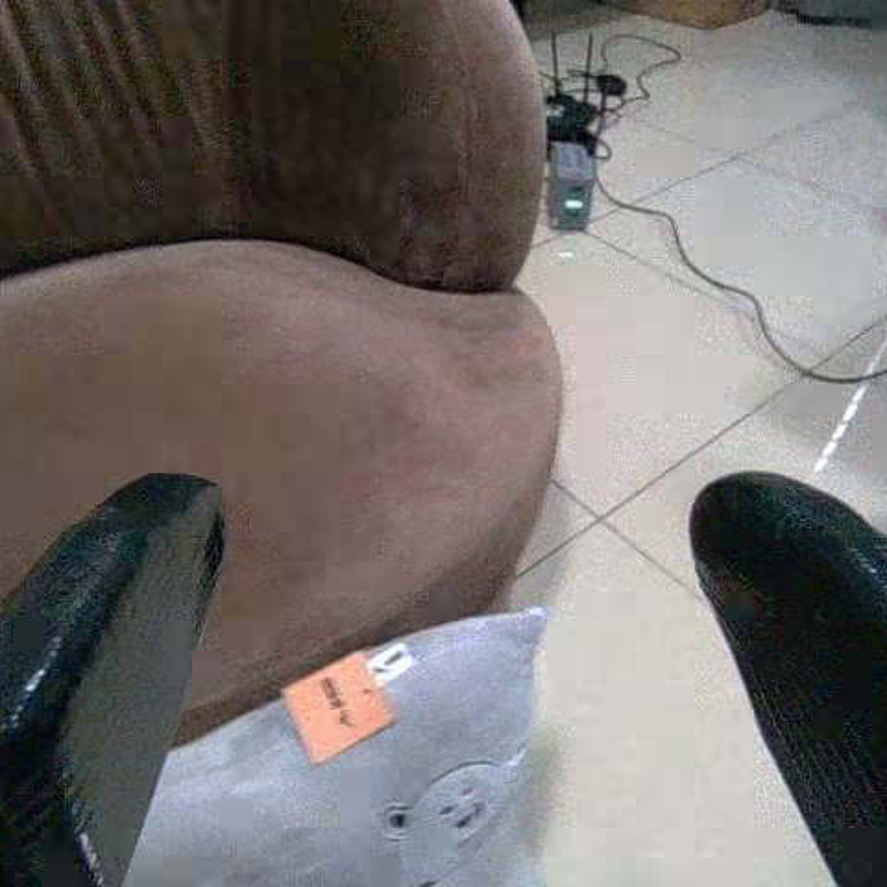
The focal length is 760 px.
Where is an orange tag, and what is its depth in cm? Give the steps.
Pixel: (331, 706)
Opposite edges: (299, 727), (383, 685)
Apparent size = sqrt((383 - 299)^2 + (727 - 685)^2) = 94 px
Actual size ≈ 5.3 cm
Depth = focal length * actual size / apparent size = 760 * 5.3 / 94 = 42.9 cm
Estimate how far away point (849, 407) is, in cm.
121.6
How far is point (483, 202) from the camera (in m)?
0.693
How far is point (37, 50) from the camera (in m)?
0.711
